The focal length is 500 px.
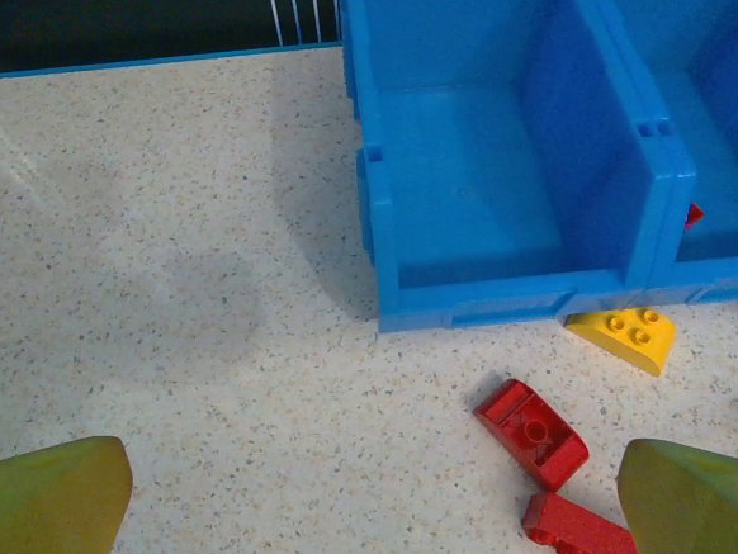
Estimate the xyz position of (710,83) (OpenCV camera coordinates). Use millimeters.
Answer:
(278, -158, 403)

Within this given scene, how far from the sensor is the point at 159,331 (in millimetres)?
332

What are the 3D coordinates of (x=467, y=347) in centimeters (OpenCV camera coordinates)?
(6.4, 4.6, 32.3)

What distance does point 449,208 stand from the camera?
1.211ft

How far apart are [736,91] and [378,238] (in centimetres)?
32.6

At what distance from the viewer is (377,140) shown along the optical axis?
26.0cm

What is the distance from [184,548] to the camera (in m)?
0.27

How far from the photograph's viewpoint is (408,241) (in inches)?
14.08

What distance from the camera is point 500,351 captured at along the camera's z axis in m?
0.32

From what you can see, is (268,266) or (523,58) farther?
(523,58)

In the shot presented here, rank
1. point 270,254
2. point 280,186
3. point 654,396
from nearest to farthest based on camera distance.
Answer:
point 654,396, point 270,254, point 280,186

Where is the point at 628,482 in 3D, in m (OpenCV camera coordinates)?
(0.048, 0.038, 0.090)

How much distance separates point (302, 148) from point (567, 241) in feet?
0.71

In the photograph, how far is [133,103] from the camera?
0.43 m

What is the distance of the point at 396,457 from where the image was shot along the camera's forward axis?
0.29 meters

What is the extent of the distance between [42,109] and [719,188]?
0.56 metres

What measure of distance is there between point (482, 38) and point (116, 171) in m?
0.31

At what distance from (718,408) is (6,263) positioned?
495 mm

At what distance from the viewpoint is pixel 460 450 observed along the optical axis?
0.967 ft

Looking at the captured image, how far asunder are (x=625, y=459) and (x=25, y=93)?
531mm

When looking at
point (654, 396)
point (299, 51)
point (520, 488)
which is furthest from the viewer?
point (299, 51)

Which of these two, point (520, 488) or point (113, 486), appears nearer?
point (113, 486)

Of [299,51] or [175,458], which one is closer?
[175,458]
